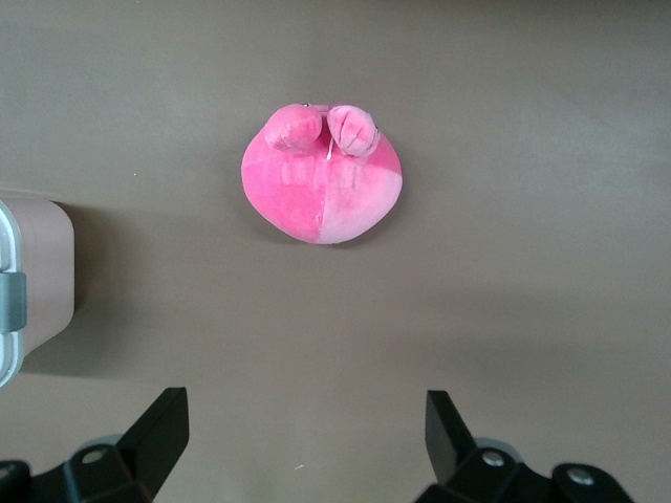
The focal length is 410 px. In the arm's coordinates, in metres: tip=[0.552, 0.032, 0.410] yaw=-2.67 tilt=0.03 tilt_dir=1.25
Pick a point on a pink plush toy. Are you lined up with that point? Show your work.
Pink plush toy: at (322, 178)
Going straight down, the gripper lands at: (333, 256)
Error right in the picture ≈ -0.008 m
Error up in the picture ≈ 0.102 m
Picture right, in the arm's axes = (cos(yaw), sin(yaw)) = (cos(-2.67), sin(-2.67)) = (-0.891, -0.454)
Picture up, in the arm's axes = (-sin(yaw), cos(yaw)) = (0.454, -0.891)
Move = error right · picture right + error up · picture up = -0.008 · (-0.891, -0.454) + 0.102 · (0.454, -0.891) = (0.053, -0.087) m
New position = tip + move = (0.552, 0.032) + (0.053, -0.087) = (0.605, -0.055) m
Distance to move = √(0.053² + (-0.087)²) = 0.102 m
Lined up (within 0.02 m)? 0.102 ≥ 0.02, so no
